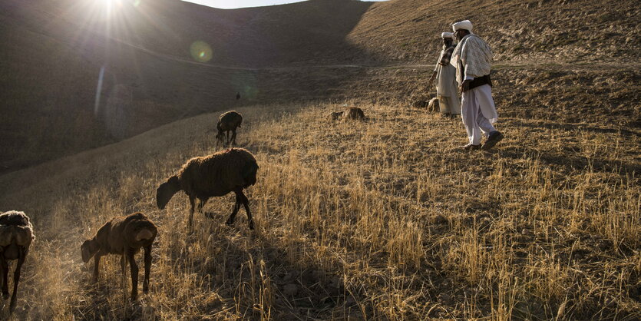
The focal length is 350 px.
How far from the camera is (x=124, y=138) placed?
26.1 metres

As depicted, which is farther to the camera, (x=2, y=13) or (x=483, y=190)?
(x=2, y=13)

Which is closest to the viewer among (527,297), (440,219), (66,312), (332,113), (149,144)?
(527,297)

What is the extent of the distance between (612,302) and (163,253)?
16.3 feet

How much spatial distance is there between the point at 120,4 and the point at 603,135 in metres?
73.5

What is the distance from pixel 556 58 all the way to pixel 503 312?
2115 centimetres

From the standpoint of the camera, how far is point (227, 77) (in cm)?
4269

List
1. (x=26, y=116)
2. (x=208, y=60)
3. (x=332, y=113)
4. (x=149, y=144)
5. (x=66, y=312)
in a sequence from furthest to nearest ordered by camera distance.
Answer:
(x=208, y=60) > (x=26, y=116) > (x=149, y=144) > (x=332, y=113) > (x=66, y=312)

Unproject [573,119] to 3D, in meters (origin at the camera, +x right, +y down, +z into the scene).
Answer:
(8.49, -1.38, 11.86)

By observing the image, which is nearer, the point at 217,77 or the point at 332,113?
the point at 332,113

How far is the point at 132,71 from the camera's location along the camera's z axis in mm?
37375

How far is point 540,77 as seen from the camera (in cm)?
1652

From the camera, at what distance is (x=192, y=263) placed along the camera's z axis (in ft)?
14.4

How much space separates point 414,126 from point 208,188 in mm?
7184

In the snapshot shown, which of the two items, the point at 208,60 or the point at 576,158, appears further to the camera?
the point at 208,60

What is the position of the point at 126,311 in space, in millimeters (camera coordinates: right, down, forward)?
(-2118, 1645, 3861)

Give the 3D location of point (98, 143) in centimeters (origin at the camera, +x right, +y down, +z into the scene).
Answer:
(-1565, -122, 2497)

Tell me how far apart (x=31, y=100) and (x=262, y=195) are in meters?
28.9

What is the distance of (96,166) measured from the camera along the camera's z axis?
1520 cm

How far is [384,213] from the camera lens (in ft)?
16.9

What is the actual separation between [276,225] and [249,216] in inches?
17.2

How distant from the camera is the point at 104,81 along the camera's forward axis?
32656mm

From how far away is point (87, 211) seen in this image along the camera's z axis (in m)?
7.70
